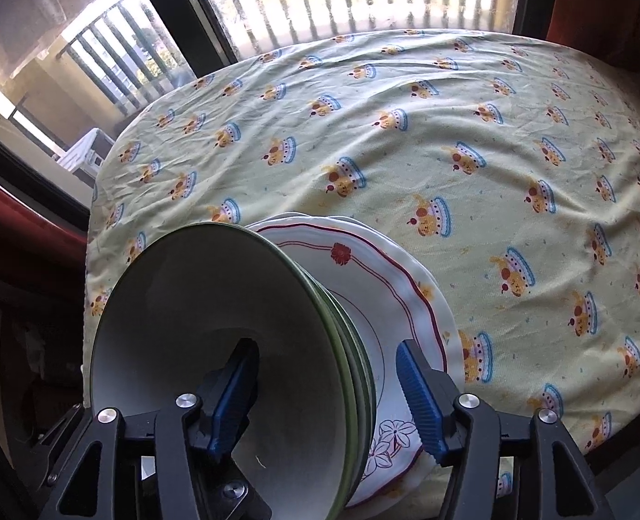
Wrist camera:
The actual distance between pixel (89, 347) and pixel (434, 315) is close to 33.7 centimeters.
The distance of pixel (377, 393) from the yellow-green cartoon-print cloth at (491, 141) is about 25.2 centimeters.
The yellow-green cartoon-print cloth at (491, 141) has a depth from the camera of 22.9 centimeters.
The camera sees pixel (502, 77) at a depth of 26.5 centimeters.
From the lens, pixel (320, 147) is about 26.2 centimeters away.
